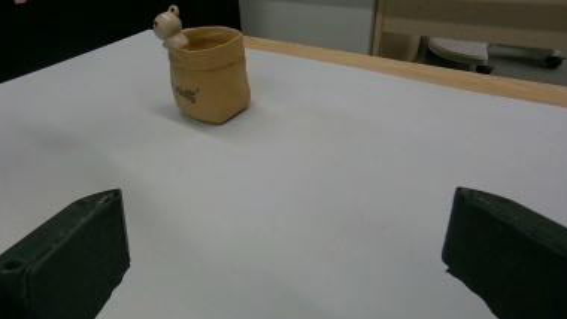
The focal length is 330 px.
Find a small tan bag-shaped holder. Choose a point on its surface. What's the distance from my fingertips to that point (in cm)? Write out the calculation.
Where the fingertips would meet: at (281, 197), depth ≈ 11.2 cm
Small tan bag-shaped holder: at (209, 76), depth ≈ 30.3 cm
Forward = object depth - fingertip depth = 30.3 - 11.2 = 19.1 cm
Right of the fingertips ≈ -5.2 cm
Down from the fingertips ≈ -10.2 cm
Distance = √(forward² + right² + down²) = √(19.1² + (-5.2)² + (-10.2)²) = 22.3 cm
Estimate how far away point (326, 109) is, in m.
0.335
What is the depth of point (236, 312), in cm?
17.7
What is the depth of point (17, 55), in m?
0.899
